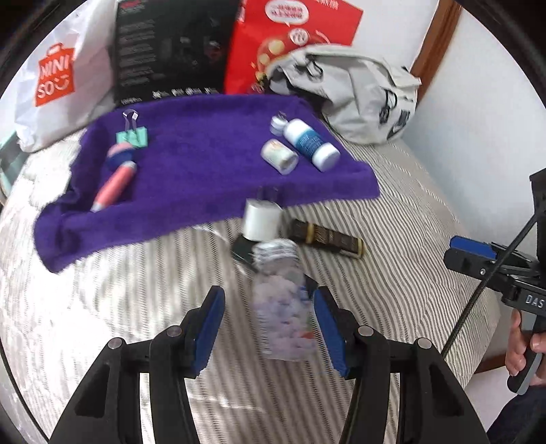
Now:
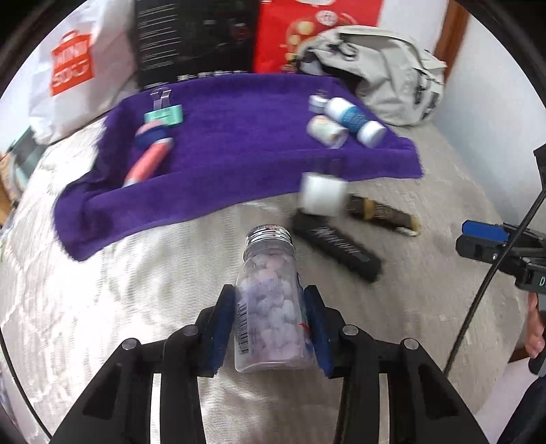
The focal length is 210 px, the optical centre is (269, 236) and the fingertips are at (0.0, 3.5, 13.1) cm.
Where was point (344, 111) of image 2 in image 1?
[300, 135]
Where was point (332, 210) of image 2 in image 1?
[270, 237]
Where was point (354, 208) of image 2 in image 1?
[296, 233]
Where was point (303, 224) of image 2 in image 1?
[242, 249]
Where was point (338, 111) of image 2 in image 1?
[295, 135]
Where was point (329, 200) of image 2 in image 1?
[267, 228]
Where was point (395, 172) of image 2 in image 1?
[348, 194]
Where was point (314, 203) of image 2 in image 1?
[253, 230]
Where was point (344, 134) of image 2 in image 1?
[294, 160]
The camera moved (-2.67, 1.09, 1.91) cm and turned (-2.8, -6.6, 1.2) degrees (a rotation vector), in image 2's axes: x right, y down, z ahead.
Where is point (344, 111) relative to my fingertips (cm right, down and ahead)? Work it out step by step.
Same point in image 1: (300, 135)
Lens distortion: too large to triangulate
Depth ≈ 21.5 cm
Right of the camera ≈ 9.3 cm
Down from the camera ≈ -15.5 cm
Offset = (right, down, depth) − fingertips = (9.3, -15.5, 21.5) − (0.0, 3.5, 13.1) = (9.3, -19.0, 8.4) cm
Between the fingers? no
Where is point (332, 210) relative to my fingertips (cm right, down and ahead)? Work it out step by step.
Same point in image 1: (270, 237)
Lens distortion: small
Corrected for the turn = (270, 237) rotated by (2.8, 6.6, -1.2) degrees = (294, 226)
Parallax in x = 294 − 332 = -38 px
Pixels from centre = 294 − 269 = 25 px
Depth = (focal length × move right − pixels from centre × move ahead) ÷ parallax = (210 × (-2.67) − 25 × 1.91) ÷ (-38) = (-560.7 − 47.75) ÷ (-38) = -608.45 ÷ (-38) = 16.0 cm
Right of the camera = (x − centre x) × depth ÷ focal length = (332 − 269) × 16.0 ÷ 210 = 4.8 cm
Down from the camera = (y − centre y) × depth ÷ focal length = (210 − 236) × 16.0 ÷ 210 = -2.0 cm
Offset = (right, down, depth) − fingertips = (4.8, -2.0, 16.0) − (0.0, 3.5, 13.1) = (4.8, -5.5, 2.9) cm
Between the fingers? no
